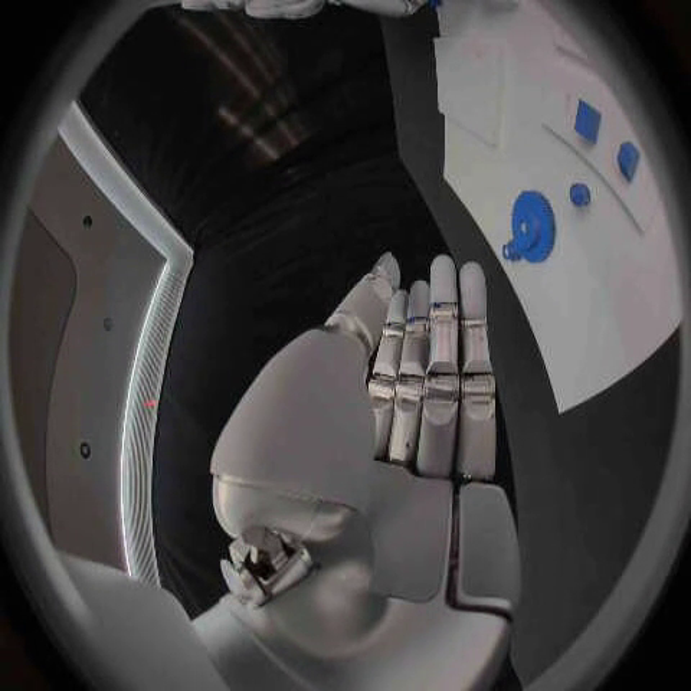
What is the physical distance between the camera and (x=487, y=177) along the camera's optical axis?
18.6 cm

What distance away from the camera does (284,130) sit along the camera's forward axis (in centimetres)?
92.2

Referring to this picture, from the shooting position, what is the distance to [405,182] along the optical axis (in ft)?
3.240

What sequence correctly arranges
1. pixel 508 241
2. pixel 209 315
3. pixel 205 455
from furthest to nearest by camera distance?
pixel 209 315 → pixel 205 455 → pixel 508 241

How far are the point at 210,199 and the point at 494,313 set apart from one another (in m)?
1.739

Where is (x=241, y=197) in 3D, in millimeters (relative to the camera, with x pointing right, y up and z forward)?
(-803, 889, 1192)

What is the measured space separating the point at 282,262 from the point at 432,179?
84.4cm

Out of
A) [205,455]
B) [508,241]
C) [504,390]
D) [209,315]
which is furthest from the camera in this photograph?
[209,315]

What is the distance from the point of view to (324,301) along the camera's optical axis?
0.863 m

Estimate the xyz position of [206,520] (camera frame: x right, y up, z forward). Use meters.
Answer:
(-0.716, -0.715, 0.681)

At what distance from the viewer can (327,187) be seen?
44.62 inches

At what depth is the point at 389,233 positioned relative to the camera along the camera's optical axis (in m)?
0.892

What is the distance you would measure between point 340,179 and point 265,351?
101.1 cm

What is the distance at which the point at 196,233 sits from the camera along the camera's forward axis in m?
1.250

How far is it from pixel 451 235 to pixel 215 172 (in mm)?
1513

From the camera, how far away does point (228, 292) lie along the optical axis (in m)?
1.064

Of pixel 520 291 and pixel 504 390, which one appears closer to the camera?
pixel 520 291

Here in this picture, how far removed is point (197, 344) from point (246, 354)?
453 mm

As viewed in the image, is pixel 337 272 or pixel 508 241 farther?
pixel 337 272

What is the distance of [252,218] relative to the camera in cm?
125.5

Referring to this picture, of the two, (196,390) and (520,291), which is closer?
(520,291)

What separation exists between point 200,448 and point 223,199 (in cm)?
136.9

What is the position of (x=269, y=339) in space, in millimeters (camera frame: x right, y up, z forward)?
(-365, 23, 877)
